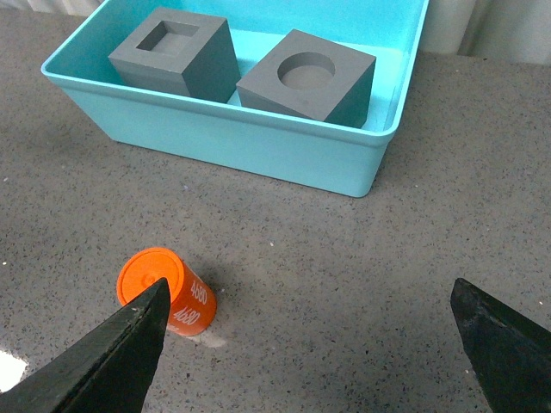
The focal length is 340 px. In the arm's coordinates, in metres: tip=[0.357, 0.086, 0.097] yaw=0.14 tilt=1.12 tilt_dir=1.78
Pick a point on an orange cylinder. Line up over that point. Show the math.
Orange cylinder: pixel (192, 297)
Where the gripper would land: (317, 378)
Gap right in the picture ≈ -0.080 m
Gap up in the picture ≈ 0.042 m
Picture right, in the arm's axes = (cos(yaw), sin(yaw)) = (cos(0.14), sin(0.14)) = (0.990, 0.140)
Picture up, in the arm's axes = (-sin(yaw), cos(yaw)) = (-0.140, 0.990)
Move = gap right · picture right + gap up · picture up = -0.080 · (0.990, 0.140) + 0.042 · (-0.140, 0.990) = (-0.085, 0.030) m
New position = tip + move = (0.357, 0.086) + (-0.085, 0.030) = (0.272, 0.116) m
Distance to move = √((-0.085)² + 0.030²) = 0.090 m
Lined up already (within 0.02 m)? 0.090 ≥ 0.02, so no
